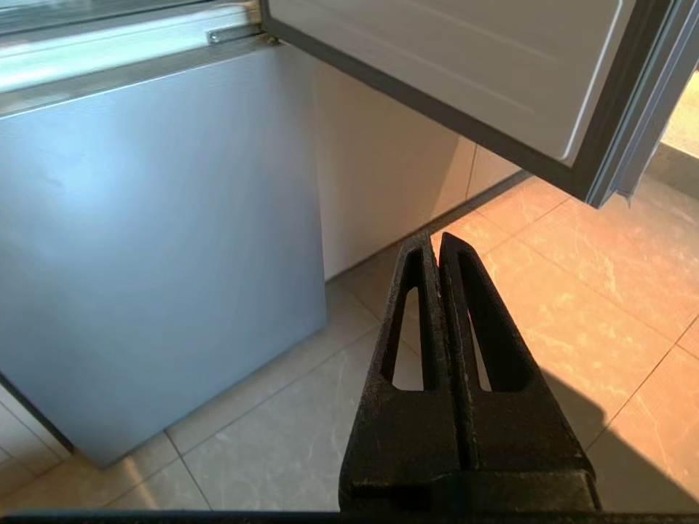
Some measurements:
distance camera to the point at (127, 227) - 78.7 centimetres
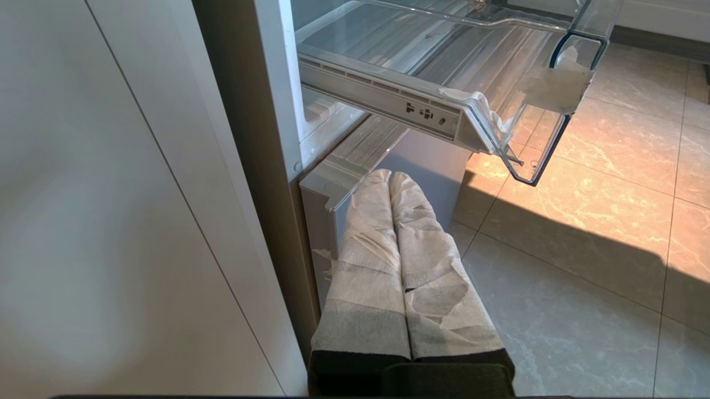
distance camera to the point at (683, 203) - 148.4 centimetres
